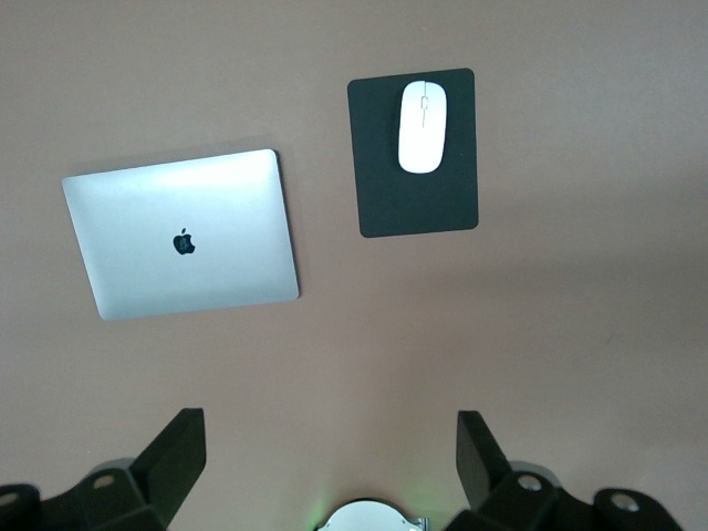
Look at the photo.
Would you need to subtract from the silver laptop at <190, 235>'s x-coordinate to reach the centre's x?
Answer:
no
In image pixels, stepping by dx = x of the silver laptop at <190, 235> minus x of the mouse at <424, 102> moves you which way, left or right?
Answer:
left
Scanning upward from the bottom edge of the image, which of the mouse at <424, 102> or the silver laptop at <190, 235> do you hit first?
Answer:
the silver laptop
